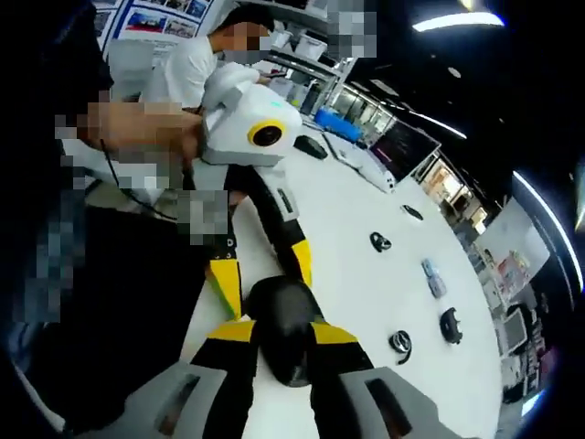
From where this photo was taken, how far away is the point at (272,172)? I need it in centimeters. 18.4
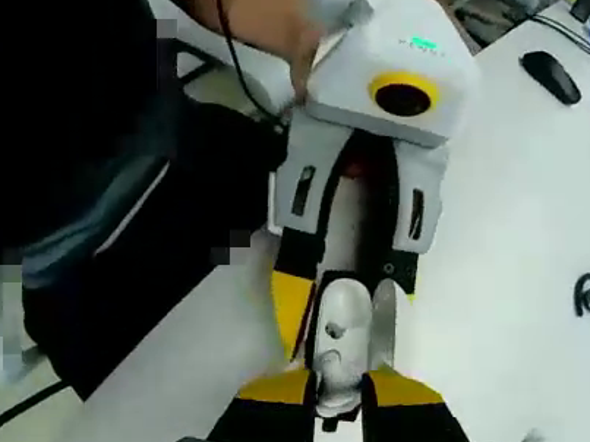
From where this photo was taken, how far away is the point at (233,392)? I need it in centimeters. 15.5
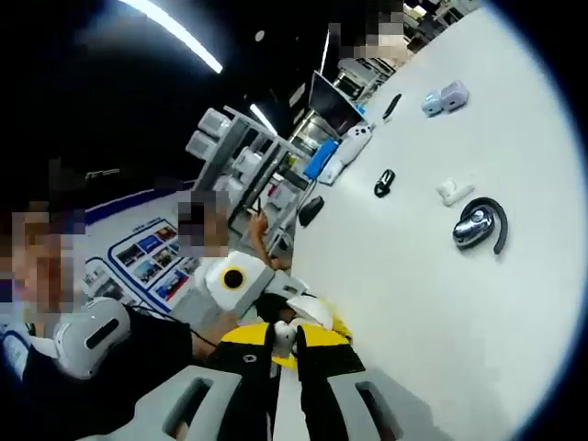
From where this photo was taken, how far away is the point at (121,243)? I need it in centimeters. 126.5
